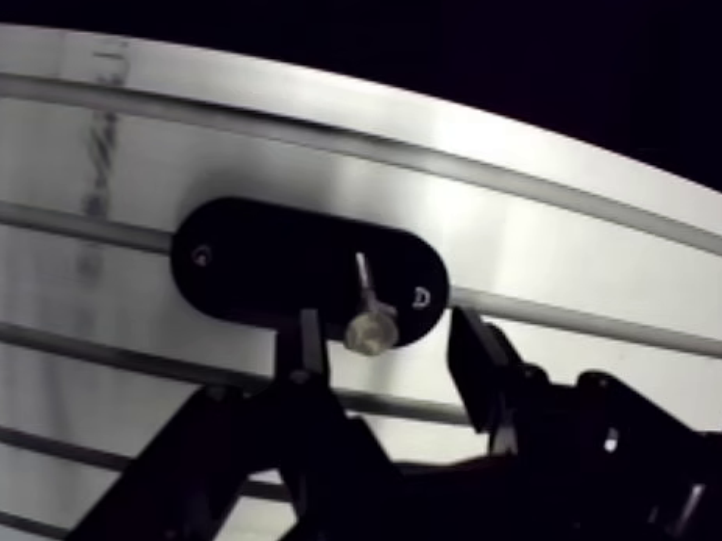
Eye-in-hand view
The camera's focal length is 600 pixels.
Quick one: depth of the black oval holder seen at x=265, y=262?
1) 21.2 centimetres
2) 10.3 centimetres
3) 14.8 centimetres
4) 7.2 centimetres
1)

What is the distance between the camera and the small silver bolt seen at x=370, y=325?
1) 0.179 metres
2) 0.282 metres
1)

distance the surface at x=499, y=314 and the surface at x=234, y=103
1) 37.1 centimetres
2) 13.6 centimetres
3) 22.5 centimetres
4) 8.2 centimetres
2)

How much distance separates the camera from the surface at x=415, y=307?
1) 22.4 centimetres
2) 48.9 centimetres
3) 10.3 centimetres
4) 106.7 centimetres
1)

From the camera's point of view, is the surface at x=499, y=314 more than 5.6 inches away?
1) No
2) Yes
2)

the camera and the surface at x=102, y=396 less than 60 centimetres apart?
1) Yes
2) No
1)

